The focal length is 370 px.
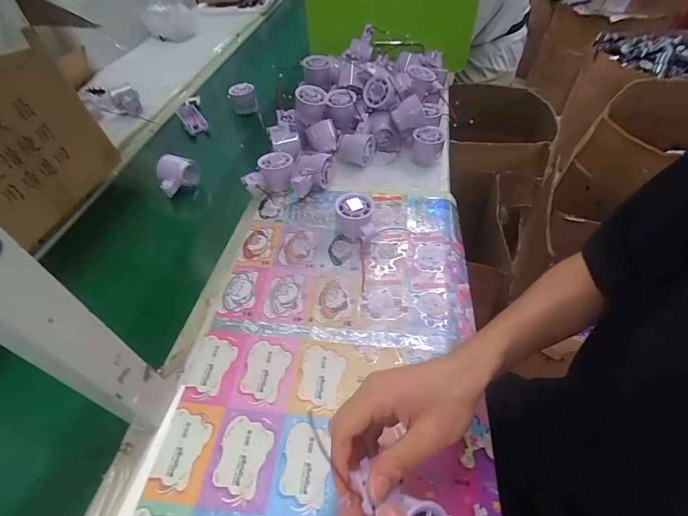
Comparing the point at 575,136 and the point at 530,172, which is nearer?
the point at 530,172

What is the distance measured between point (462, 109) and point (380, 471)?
107.1 cm

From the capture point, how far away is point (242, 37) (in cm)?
117.2

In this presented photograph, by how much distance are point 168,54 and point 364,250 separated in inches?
43.53

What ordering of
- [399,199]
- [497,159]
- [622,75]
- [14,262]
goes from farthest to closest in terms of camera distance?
[622,75] → [497,159] → [399,199] → [14,262]

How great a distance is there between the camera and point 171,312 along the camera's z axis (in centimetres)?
97.5

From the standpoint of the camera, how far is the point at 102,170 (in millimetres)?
680

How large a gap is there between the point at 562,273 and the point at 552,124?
96.8 centimetres

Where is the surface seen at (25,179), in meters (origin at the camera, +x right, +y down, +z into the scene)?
(-0.469, -0.116, 0.543)

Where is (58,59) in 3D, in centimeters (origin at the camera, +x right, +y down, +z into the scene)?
(-80.4, -56.0, 103.8)

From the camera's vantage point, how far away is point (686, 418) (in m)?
0.301

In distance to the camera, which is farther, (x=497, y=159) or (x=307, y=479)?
(x=497, y=159)

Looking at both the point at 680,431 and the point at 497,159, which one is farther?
the point at 497,159

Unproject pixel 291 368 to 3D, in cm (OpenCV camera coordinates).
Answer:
(-6.2, 13.1, 43.5)

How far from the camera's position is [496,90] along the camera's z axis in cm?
114.0

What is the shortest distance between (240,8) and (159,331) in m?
1.083

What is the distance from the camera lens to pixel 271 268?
1.760 feet

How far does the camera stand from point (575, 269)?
37.1 cm

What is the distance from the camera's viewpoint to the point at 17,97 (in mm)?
525

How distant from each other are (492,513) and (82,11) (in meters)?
1.500

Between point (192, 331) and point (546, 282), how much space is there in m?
0.418

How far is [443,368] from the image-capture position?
284 millimetres

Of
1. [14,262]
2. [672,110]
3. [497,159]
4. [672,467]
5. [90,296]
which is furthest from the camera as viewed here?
[672,110]
